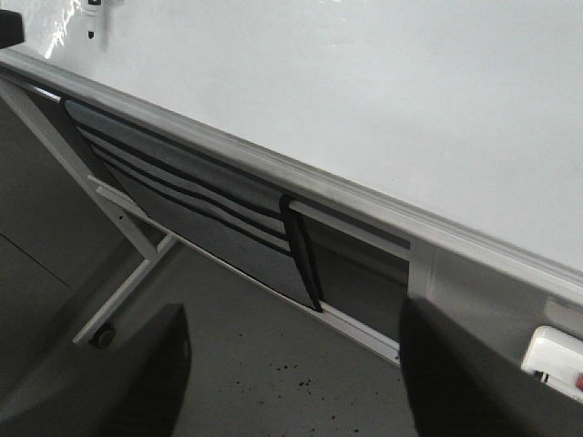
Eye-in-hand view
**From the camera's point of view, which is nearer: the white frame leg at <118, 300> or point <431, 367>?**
point <431, 367>

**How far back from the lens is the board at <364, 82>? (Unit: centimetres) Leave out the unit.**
28.3

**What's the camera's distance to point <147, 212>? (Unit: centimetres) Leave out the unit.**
80.7

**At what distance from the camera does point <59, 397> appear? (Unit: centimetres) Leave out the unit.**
7.2

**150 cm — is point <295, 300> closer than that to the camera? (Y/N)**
Y.

